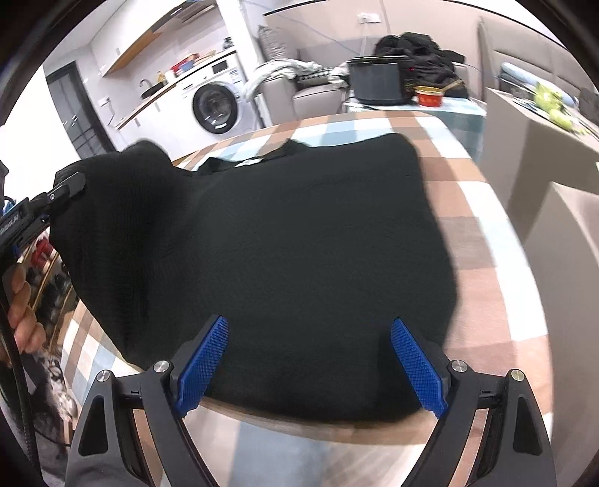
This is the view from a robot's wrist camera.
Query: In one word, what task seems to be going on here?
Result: Folding
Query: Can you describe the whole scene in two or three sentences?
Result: A dark piece of clothing lies on a table covered with a checked cloth, with two blue-padded gripper fingers in front of it. At the left, another gripper, held by a hand, is at the edge of the fabric. Behind the table are a front-loading washing machine, a grey seat and a small table with items on it.
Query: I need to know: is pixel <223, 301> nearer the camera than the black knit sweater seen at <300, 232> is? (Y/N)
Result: Y
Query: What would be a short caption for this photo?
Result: Folding dark clothing on a checked tablecloth
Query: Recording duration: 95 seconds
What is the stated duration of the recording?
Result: The recording lasts 95 seconds.
